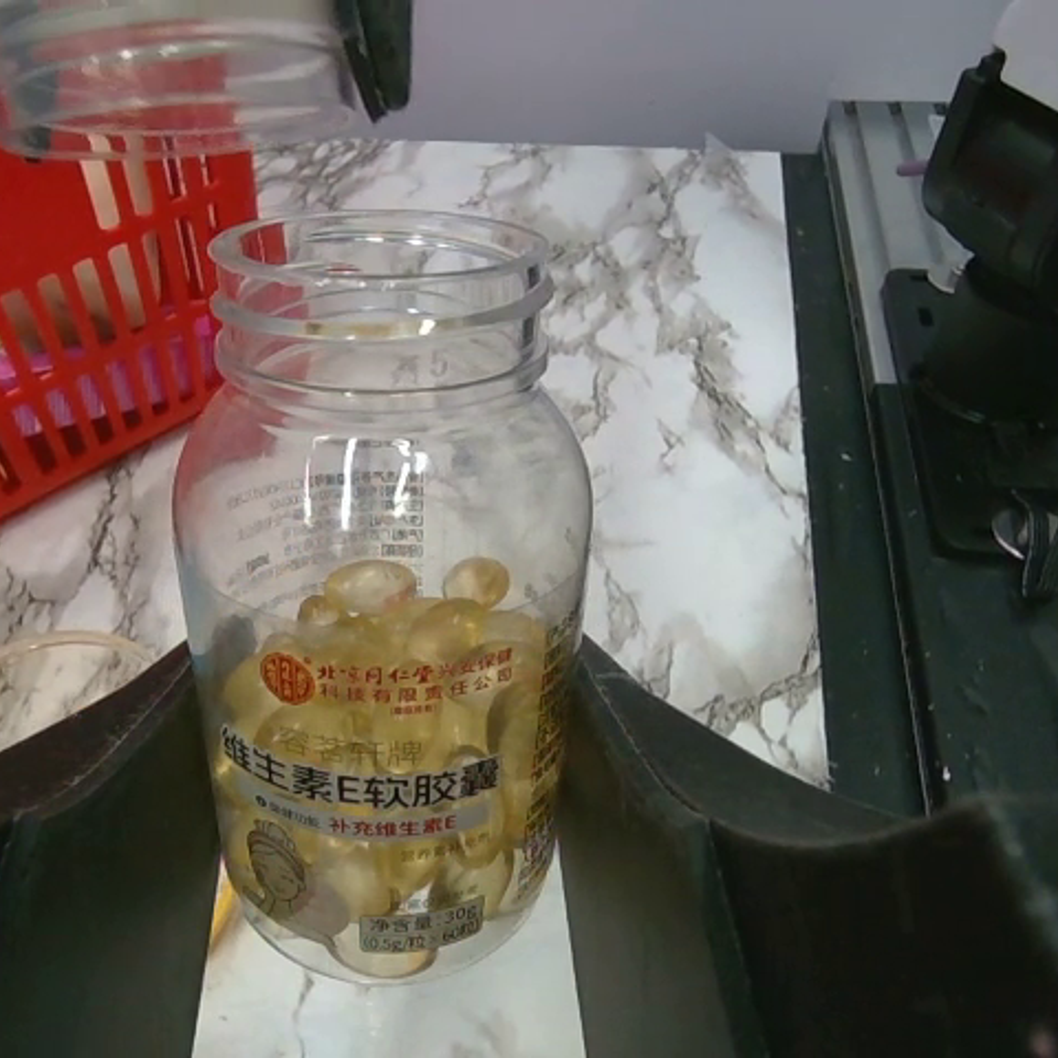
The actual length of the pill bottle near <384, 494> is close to 9.5 cm.
